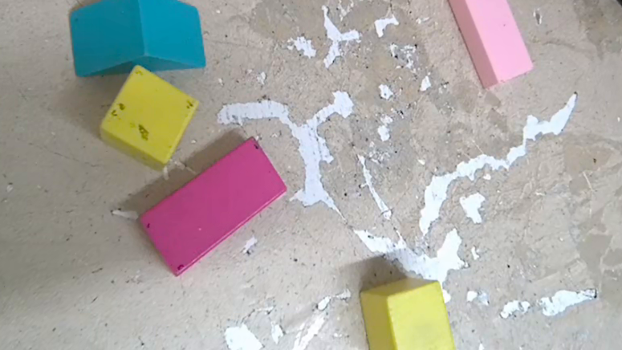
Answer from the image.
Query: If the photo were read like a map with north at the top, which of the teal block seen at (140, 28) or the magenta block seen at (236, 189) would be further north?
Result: the teal block
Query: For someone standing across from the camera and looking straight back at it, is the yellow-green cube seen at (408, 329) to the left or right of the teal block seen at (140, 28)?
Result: left
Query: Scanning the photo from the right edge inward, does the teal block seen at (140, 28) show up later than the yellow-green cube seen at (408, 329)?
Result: yes
